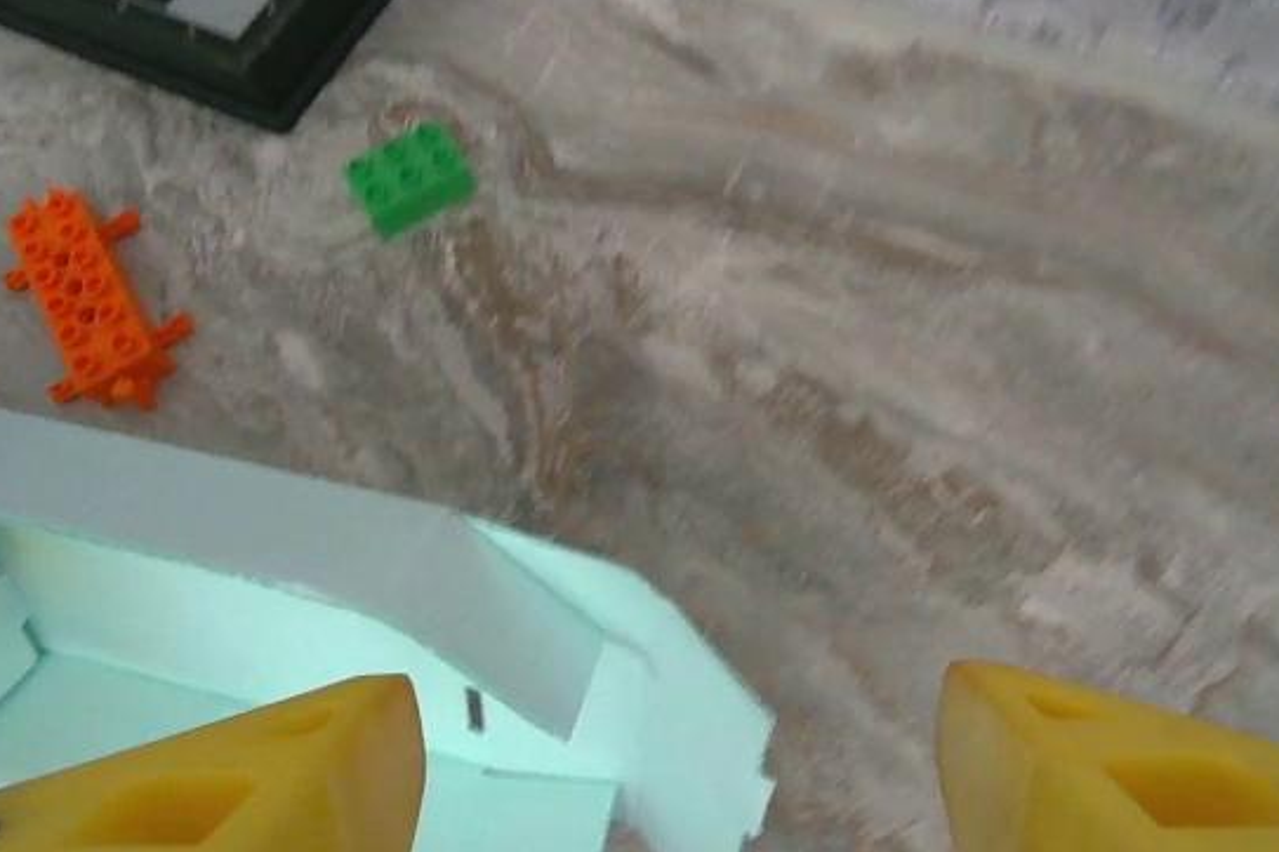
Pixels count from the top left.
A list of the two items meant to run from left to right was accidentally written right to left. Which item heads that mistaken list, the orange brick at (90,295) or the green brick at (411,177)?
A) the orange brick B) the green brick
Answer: B
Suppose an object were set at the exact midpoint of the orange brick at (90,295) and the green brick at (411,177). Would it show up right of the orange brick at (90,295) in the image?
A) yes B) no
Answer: A
